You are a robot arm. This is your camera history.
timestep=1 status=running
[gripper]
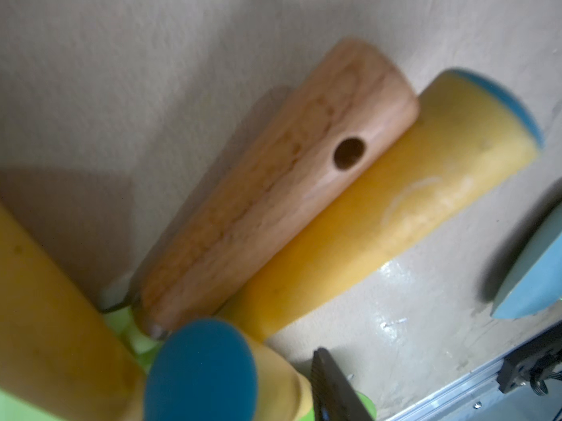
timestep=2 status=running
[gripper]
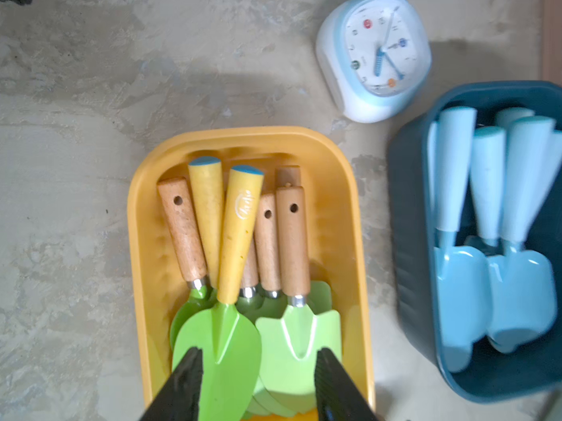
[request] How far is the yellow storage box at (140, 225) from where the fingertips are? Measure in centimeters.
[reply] 12.9 centimetres
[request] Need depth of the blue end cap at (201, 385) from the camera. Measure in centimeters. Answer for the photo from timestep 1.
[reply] 5.3 centimetres
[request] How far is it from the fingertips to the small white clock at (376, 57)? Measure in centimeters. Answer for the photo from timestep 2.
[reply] 24.0 centimetres
